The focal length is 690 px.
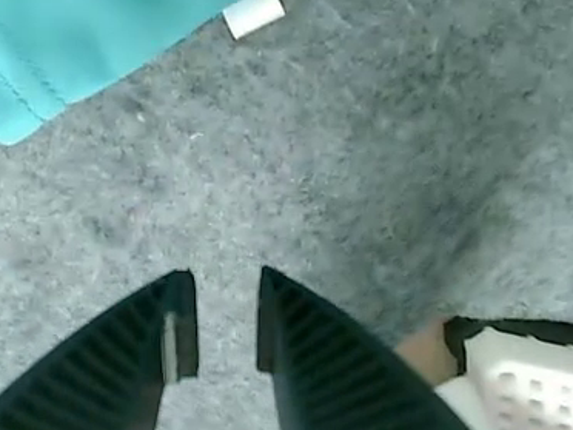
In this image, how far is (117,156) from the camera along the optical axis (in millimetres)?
183

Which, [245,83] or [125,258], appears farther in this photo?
[125,258]

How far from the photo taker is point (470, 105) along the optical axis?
0.191 m

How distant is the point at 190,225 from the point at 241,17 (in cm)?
6.1

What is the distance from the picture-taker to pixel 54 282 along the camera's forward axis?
0.200 m

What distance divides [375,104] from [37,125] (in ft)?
0.289

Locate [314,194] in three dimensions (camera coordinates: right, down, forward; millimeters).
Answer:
(8, -6, 198)

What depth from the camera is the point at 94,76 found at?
0.168 metres

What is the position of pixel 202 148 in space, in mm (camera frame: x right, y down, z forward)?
(-23, -18, 185)

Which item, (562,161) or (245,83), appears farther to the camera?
(562,161)

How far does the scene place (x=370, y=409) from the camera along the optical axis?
0.095m

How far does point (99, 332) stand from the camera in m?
0.110

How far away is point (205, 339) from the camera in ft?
0.720

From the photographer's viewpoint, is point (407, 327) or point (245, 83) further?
point (407, 327)

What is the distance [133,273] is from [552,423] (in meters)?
0.143

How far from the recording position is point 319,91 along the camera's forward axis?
0.182 meters

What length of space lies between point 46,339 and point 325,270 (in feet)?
0.288

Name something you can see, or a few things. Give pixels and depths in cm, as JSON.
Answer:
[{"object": "small white care label", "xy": [253, 11], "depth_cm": 16.8}]
